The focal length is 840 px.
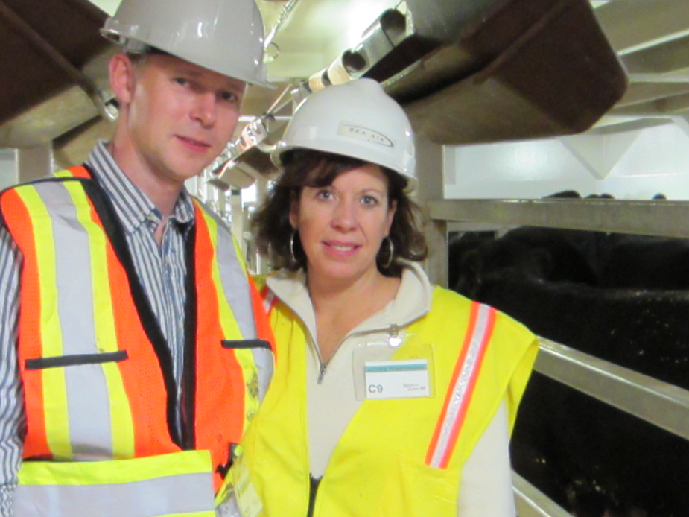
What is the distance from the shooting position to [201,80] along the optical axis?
1.22m

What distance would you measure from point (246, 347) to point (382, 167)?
0.45 m

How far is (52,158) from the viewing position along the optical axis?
11.2ft

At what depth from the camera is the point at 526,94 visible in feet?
6.84

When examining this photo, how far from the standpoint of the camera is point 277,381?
140 centimetres

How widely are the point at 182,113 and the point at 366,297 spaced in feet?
1.53

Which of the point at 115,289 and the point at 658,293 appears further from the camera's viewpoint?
the point at 658,293

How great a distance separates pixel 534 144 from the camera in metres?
9.95

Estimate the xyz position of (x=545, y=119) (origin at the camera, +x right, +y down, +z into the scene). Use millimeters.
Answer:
(520, -359, 2208)

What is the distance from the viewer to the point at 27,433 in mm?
987

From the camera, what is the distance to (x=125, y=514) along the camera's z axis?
1.00 meters

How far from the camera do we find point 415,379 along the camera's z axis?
1.35 m

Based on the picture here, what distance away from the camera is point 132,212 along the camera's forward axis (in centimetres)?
113

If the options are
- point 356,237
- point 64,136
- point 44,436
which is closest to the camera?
point 44,436

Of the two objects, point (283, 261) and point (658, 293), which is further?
point (658, 293)

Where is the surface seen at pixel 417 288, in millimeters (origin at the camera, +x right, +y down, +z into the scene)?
(124, 52, 1440)

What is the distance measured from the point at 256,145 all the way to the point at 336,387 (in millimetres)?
4593

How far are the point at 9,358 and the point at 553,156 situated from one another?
9.53 m

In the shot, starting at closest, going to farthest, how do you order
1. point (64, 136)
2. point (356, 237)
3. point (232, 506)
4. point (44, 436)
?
point (44, 436)
point (232, 506)
point (356, 237)
point (64, 136)

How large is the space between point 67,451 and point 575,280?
4.84 m

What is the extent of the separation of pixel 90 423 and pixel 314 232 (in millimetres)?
568

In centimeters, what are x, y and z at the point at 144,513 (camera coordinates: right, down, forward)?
(-24, 31, 101)
